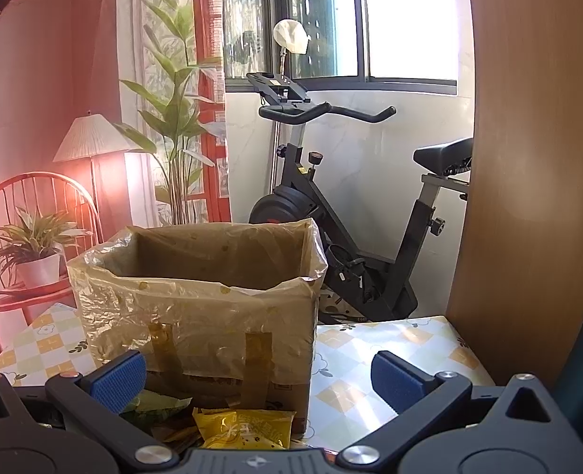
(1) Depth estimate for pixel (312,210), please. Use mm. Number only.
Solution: 1336
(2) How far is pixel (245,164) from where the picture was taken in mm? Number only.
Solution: 1673
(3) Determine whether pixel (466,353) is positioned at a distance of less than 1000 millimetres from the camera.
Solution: Yes
